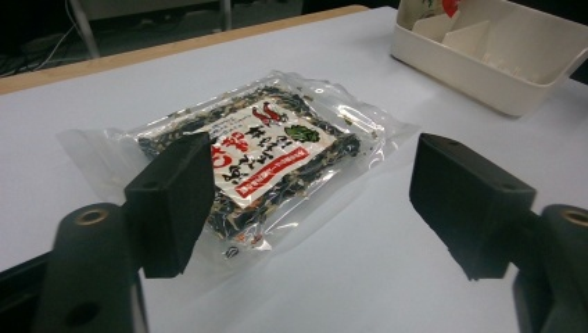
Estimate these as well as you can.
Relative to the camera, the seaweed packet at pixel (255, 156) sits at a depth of 0.266 m.
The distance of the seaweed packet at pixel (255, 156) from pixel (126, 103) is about 0.168 m.
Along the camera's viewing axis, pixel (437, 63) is 0.420 m out.
